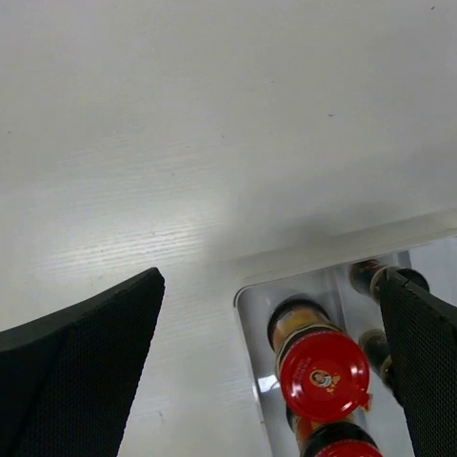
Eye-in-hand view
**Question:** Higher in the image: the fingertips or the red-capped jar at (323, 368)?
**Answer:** The fingertips

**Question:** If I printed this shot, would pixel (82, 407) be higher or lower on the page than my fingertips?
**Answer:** Lower

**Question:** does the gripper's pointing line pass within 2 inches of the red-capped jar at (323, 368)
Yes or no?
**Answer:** No

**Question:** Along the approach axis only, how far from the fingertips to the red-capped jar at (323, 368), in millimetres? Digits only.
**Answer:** 11

